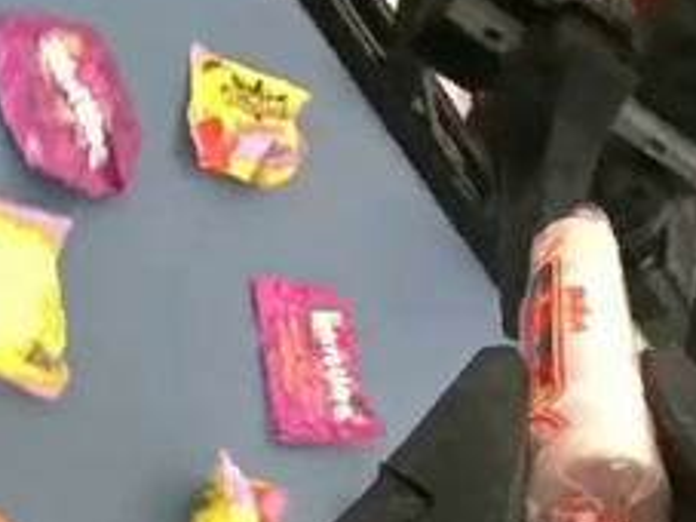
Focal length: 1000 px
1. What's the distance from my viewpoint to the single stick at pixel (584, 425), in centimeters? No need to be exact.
~9cm
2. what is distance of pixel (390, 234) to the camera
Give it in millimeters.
~608mm
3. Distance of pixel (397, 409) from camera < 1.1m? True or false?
true
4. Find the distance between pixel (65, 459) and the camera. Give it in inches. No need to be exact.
~15in
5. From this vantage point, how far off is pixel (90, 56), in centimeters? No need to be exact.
~45cm
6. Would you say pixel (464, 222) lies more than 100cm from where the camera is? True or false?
false
